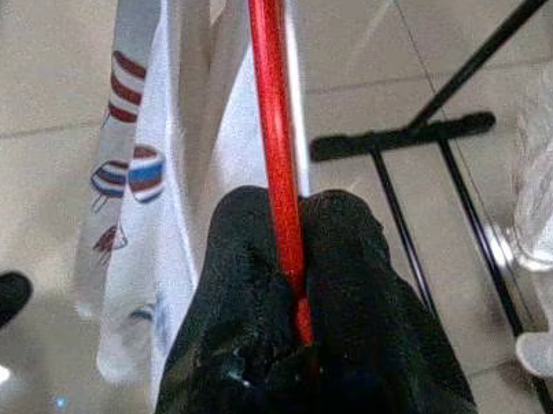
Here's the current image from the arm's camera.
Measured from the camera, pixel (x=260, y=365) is 63 millimetres away.
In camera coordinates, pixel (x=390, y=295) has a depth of 69 millimetres.
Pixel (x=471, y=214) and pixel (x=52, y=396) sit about 795 millimetres from each other.
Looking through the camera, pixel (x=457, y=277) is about 1035 millimetres away.
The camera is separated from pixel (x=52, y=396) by 781 millimetres.
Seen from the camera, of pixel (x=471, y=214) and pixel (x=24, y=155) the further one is pixel (x=471, y=214).
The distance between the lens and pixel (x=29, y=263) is 821 millimetres.
